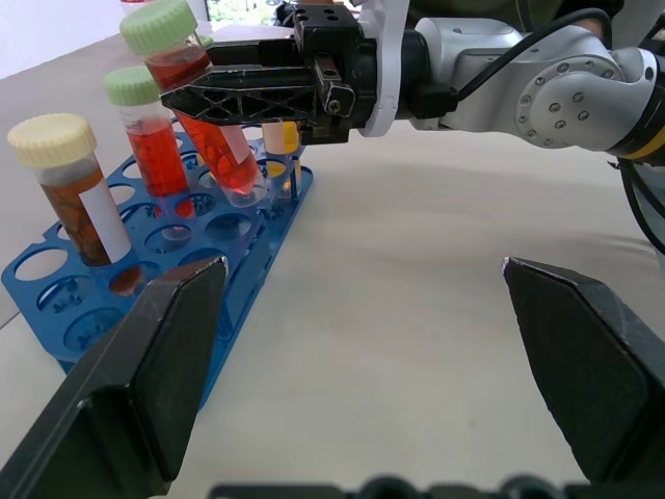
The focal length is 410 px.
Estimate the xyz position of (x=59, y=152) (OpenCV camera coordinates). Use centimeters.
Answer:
(-12.6, -4.6, 18.7)

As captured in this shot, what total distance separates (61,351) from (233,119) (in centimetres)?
13.7

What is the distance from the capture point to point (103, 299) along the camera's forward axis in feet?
0.690

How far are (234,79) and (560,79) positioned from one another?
0.542 feet

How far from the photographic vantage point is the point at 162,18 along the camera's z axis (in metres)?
0.173

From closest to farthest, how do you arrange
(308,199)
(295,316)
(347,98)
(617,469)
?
(617,469) → (347,98) → (295,316) → (308,199)

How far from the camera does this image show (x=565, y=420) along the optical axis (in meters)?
0.077

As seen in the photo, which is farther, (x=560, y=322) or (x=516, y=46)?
(x=516, y=46)

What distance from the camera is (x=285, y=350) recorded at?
9.74 inches

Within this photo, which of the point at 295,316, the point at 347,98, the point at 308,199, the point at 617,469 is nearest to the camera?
the point at 617,469

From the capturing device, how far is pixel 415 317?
0.262 metres

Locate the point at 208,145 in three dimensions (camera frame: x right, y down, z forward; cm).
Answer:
(-7.0, -6.0, 23.0)

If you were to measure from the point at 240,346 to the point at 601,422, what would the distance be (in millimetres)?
211

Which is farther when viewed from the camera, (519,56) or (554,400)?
(519,56)

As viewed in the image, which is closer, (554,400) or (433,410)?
(554,400)

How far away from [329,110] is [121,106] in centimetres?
12.5

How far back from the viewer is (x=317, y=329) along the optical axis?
0.848ft

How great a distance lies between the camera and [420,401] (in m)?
0.219

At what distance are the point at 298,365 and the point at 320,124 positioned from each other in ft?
0.448

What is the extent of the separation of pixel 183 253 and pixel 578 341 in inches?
8.13

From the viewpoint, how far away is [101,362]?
0.061 meters

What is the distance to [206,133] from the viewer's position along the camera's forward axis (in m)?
0.222

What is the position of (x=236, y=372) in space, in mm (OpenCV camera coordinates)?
(-56, 70, 237)
